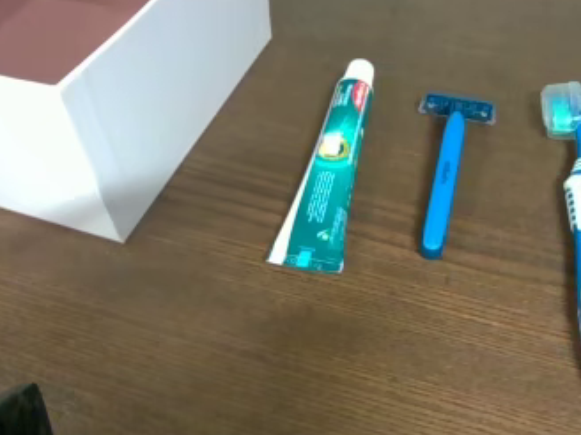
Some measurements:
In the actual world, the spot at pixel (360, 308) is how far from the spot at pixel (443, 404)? 5.3 centimetres
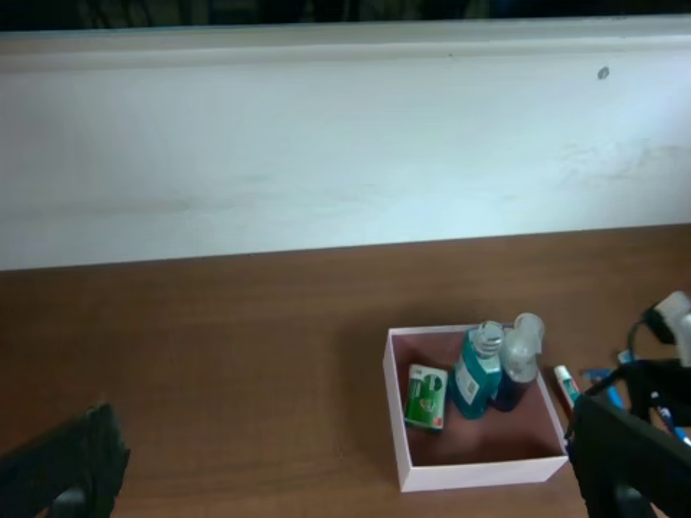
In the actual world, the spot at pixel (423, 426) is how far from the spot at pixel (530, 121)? 49.8 centimetres
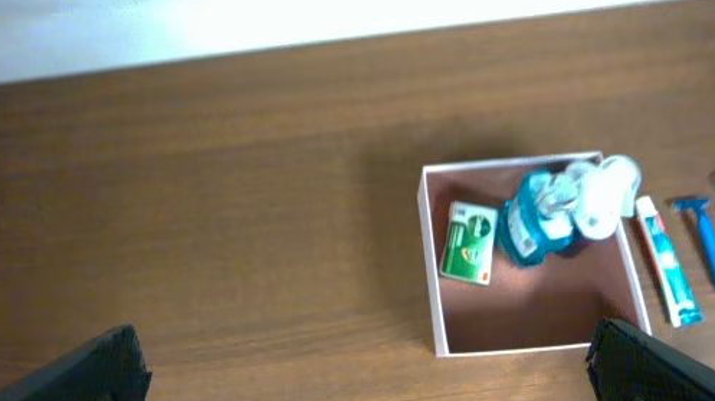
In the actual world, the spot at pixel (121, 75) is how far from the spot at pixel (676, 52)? 78.8 centimetres
